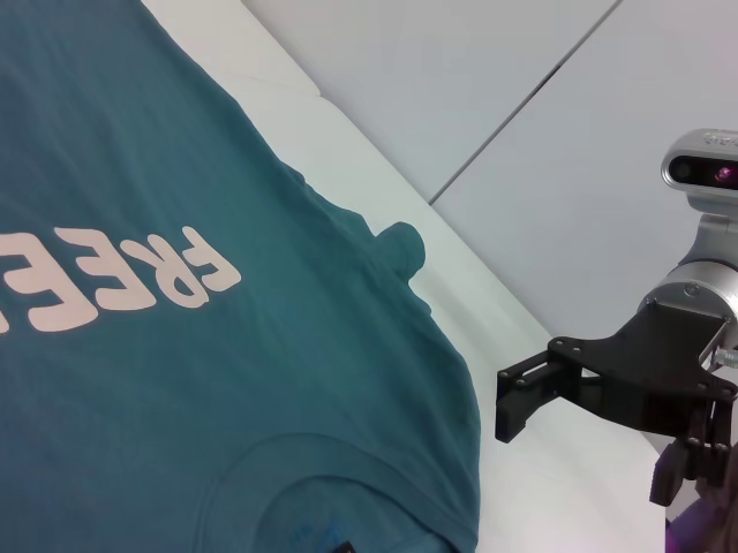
<question>What is the depth value of the spot at pixel (159,302) (metres)? Round it. Return JSON.</question>
<answer>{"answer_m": 0.35}</answer>
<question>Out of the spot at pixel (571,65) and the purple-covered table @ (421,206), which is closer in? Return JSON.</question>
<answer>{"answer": null}</answer>
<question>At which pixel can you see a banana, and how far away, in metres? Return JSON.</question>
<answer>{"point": null, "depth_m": null}</answer>
<question>Where along the depth axis is the spot at pixel (338,88), counting from the camera (metres)? Round it. Return JSON.</question>
<answer>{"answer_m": 0.89}</answer>
<question>Straight-line distance, the shirt @ (174,347) to the spot at pixel (262,120) (metres)? Round it. Return JSON.</question>
<answer>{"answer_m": 0.37}</answer>
